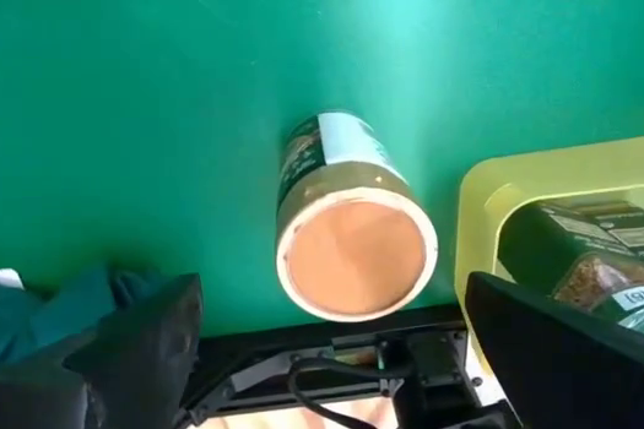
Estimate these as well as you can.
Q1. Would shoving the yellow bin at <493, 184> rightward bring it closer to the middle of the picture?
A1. no

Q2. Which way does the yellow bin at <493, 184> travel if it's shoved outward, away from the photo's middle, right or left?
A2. right

